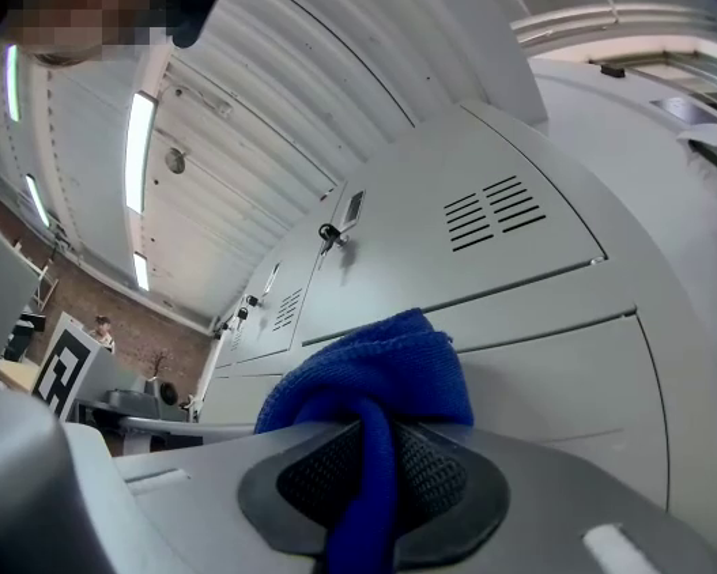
- Not the pixel distance, the real one: how far is the cloth seen at (x=372, y=393) from the spot at pixel (x=497, y=350)? [mm] Reply in plain English.
- The actual distance between the cloth seen at (x=372, y=393) and the spot at pixel (x=497, y=350) is close to 66 mm.
- What's the camera depth reading for the spot at pixel (x=497, y=350)? [mm] Reply in plain English.
- The estimated depth of the spot at pixel (x=497, y=350) from the camera is 84 mm.
- Between the cloth seen at (x=372, y=393) and the spot at pixel (x=204, y=246), which is at greater depth? Reply in plain English.
- Of the pair the cloth seen at (x=372, y=393) and the spot at pixel (x=204, y=246), the one farther out is the spot at pixel (x=204, y=246).
- Depth-wise, which is further back, the spot at pixel (x=204, y=245) or the spot at pixel (x=539, y=336)? Reply in plain English.
- Looking at the spot at pixel (x=204, y=245) and the spot at pixel (x=539, y=336), the one further back is the spot at pixel (x=204, y=245).
